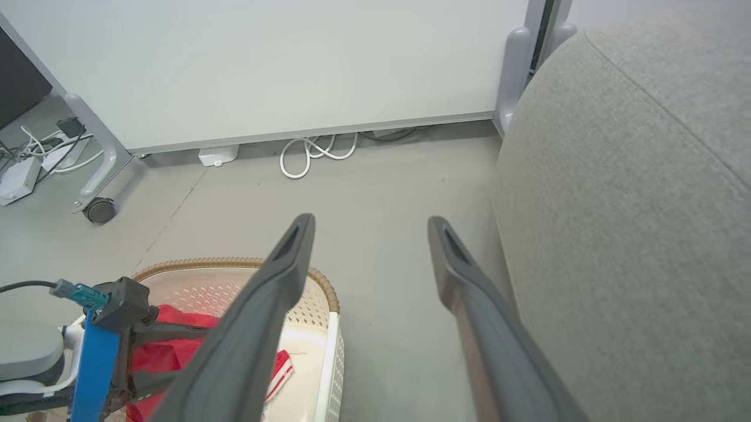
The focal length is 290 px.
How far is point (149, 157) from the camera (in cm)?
83.5
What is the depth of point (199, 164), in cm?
77.2
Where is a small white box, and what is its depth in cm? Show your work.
Position in the image: (217, 156)
Opposite edges: (199, 158), (237, 154)
Span in the image = sqrt((237 - 199)^2 + (158 - 154)^2) = 38 px
Actual span ≈ 9.8 cm
Depth = focal length * actual span / span in the image = 290 * 9.8 / 38 = 74.8 cm
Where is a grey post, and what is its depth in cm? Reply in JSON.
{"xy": [513, 71], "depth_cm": 54.6}
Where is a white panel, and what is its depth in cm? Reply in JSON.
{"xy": [263, 64], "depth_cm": 55.8}
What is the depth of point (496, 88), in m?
0.579
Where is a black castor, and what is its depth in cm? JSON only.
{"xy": [99, 209], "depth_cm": 64.8}
